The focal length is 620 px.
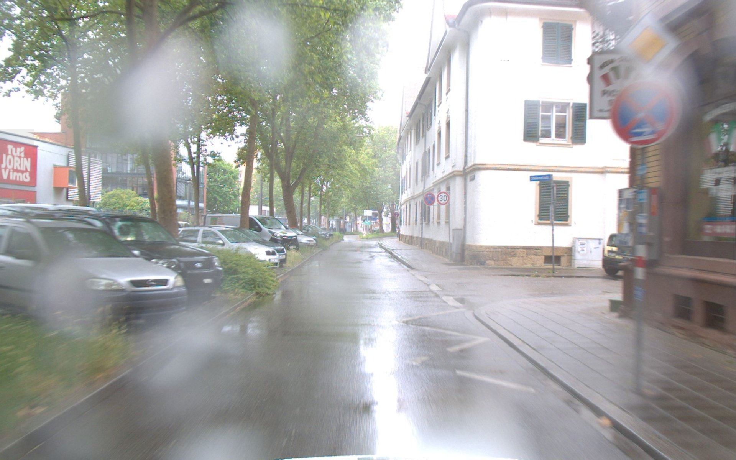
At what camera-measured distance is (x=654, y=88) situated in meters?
5.30

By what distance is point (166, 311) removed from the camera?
8.39 meters

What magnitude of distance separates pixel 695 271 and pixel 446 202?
759 inches

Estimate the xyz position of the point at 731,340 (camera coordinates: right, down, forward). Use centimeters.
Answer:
(421, 128, 729)

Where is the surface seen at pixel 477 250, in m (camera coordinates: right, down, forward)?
(4.04, 0.89, 24.18)

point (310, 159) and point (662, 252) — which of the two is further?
point (310, 159)

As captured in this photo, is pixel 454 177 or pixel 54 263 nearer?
pixel 54 263

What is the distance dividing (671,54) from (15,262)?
27.9ft

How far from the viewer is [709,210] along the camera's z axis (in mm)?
8806

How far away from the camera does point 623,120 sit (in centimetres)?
577

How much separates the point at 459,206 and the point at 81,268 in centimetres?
2066

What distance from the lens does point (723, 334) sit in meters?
7.50

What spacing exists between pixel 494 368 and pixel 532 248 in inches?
184

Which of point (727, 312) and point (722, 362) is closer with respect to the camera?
point (722, 362)

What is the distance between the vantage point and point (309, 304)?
1249cm

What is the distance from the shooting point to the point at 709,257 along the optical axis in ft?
27.2

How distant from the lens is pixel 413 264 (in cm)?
2750

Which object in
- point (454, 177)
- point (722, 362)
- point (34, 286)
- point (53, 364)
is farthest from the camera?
point (454, 177)

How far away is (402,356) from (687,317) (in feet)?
13.4

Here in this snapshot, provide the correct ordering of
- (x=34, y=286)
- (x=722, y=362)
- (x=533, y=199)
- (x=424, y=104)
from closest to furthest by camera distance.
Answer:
(x=722, y=362)
(x=34, y=286)
(x=533, y=199)
(x=424, y=104)

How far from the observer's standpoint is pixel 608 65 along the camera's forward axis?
5.77 metres

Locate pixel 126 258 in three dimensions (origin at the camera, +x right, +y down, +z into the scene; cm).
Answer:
(-336, 42, 841)

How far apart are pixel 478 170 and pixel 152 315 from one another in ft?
58.3
